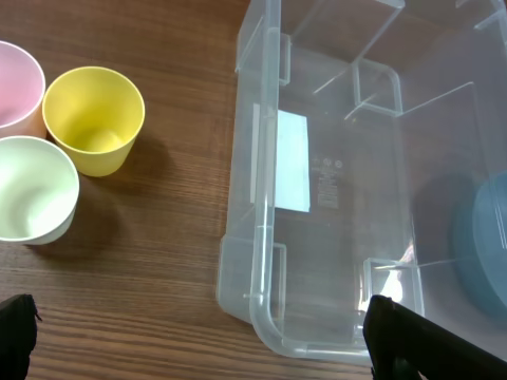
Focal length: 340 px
With respect to the yellow cup, does a leftward slide of the gripper in the camera image move it toward it or away from it?

toward it

If you cut the photo in half but wanted to keep the yellow cup, which half would you throw away, left or right?

right

